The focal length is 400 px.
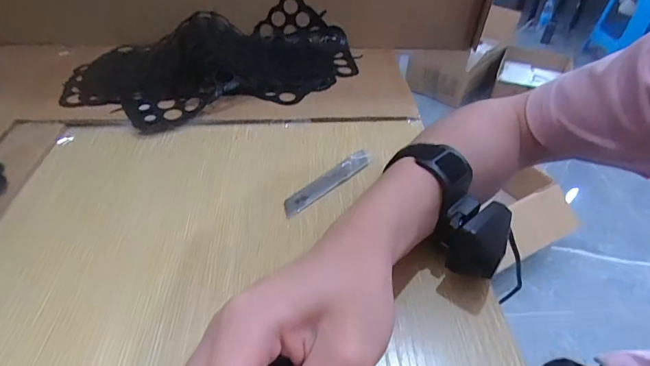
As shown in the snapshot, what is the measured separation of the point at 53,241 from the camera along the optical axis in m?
0.299

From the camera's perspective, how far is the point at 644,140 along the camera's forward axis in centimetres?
27.3

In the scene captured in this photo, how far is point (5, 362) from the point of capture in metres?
0.234

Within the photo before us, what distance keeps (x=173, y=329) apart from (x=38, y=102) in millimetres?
328

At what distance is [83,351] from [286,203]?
17.0 cm

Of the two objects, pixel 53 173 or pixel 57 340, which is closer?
pixel 57 340

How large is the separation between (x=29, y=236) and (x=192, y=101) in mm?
199

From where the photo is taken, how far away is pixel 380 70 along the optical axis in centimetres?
49.9

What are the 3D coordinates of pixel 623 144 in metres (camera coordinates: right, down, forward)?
(0.213, -0.027, 0.283)

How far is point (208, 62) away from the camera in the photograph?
43.0cm

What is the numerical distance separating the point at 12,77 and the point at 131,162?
8.81 inches

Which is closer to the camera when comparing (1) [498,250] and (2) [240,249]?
(1) [498,250]

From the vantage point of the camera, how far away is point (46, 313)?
25.7 cm

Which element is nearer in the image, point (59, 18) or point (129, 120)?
point (129, 120)

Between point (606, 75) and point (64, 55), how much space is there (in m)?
0.573

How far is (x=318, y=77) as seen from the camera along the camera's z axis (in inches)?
18.89

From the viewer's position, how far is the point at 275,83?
0.458 meters

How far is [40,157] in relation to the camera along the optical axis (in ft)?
1.204

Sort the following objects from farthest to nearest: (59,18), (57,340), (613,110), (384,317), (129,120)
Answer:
(59,18) → (129,120) → (613,110) → (57,340) → (384,317)

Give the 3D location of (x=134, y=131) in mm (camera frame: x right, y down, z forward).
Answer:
(-191, -51, 397)

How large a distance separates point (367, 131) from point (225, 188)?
15.8cm

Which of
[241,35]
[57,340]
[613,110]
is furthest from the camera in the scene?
[241,35]

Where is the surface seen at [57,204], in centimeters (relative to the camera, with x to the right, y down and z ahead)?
(-22.1, 1.8, 33.0)
